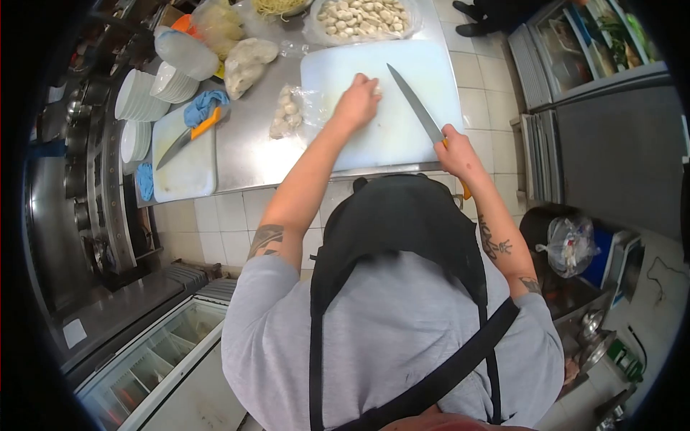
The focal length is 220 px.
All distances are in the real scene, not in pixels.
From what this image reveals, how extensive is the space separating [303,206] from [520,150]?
1.373m

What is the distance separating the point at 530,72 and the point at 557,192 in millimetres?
715

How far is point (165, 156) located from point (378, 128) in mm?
739

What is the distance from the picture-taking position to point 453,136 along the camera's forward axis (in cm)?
39.4

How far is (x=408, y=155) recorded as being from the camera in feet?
1.641

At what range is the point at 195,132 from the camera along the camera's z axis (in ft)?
1.673

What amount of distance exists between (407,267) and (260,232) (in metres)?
0.222

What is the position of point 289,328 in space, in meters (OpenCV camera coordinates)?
(-0.066, 0.107, 0.176)

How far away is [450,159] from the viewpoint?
1.279ft

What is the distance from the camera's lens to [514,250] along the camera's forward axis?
1.076 feet

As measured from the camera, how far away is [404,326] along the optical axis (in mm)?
172

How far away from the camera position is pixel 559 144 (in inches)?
28.63

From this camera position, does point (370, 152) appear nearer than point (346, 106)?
No

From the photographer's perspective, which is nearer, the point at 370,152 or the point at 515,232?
the point at 515,232

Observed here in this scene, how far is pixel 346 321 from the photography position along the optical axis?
178 millimetres

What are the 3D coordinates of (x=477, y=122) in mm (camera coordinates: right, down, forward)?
(757, -589, 1212)

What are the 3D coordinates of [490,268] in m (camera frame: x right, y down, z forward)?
(0.156, 0.068, 0.229)

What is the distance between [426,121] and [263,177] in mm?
452

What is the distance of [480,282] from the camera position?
0.208 m

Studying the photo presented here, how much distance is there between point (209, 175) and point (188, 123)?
0.624 ft
